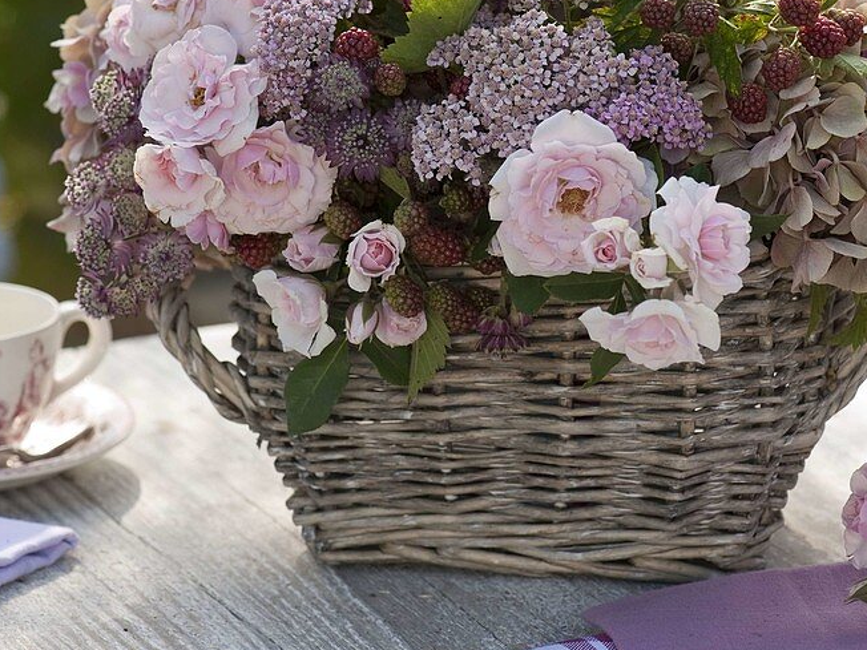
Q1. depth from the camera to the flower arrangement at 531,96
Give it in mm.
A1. 1054 mm

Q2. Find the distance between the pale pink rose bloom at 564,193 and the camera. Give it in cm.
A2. 103.8 cm

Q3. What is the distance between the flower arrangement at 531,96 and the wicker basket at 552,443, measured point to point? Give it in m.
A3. 0.175 m

